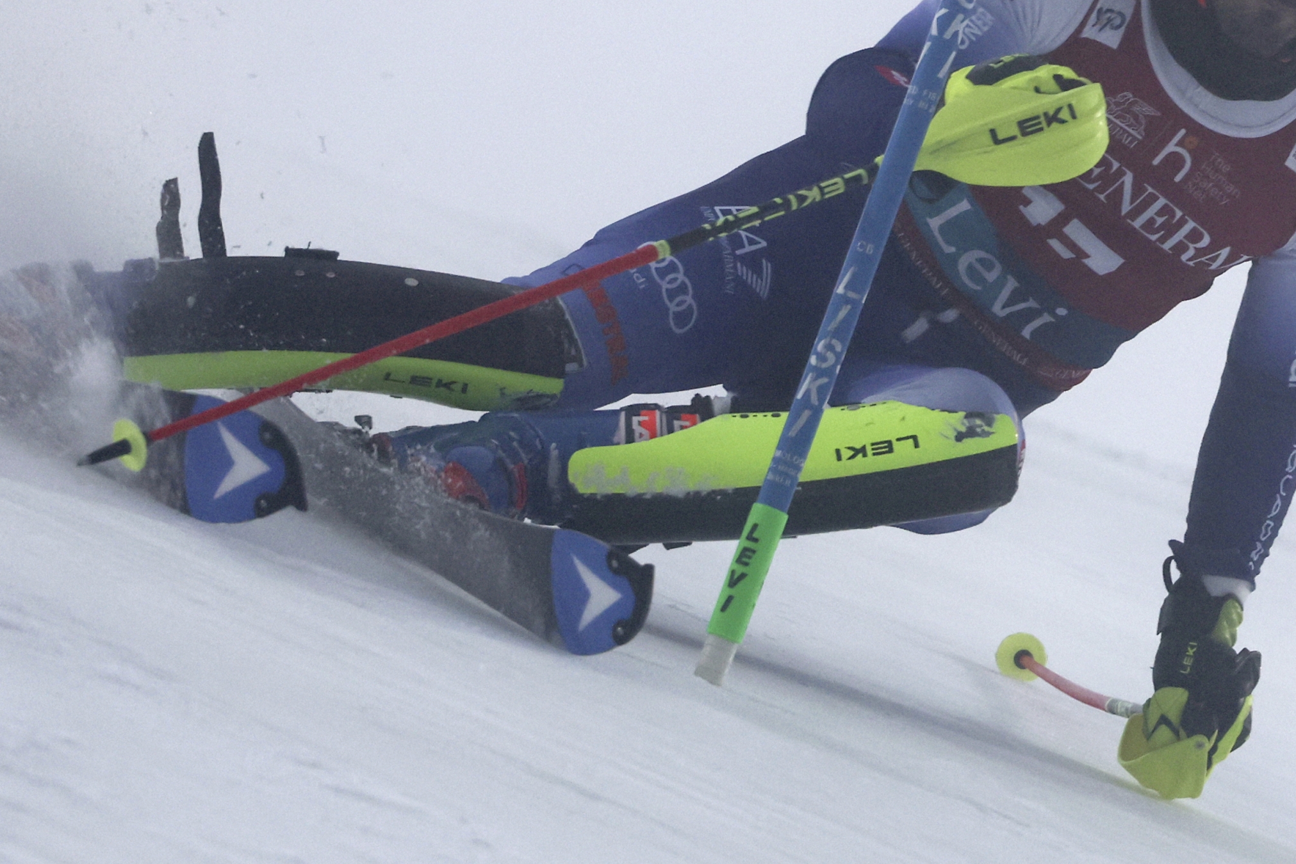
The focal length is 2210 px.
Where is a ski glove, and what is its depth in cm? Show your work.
Location: (1193, 691)
Endpoints: (1170, 795), (1200, 576)
Span in the image = sqrt((1200 - 1170)^2 + (795 - 576)^2) = 221 px
True span ≈ 24.6 cm
Distance from the camera = focal length * true span / span in the image = 2210 * 24.6 / 221 = 246.0 cm
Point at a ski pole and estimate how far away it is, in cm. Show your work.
Location: (489, 313)
Endpoints: (86, 463), (876, 169)
Span in the image = sqrt((876 - 86)^2 + (463 - 169)^2) = 843 px
True span ≈ 85.0 cm
Distance from the camera = focal length * true span / span in the image = 2210 * 85.0 / 843 = 222.8 cm
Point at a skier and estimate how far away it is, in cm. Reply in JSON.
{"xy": [1020, 253], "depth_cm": 260.6}
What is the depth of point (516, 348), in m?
2.396
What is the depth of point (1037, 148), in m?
2.216
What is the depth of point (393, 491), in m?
2.137
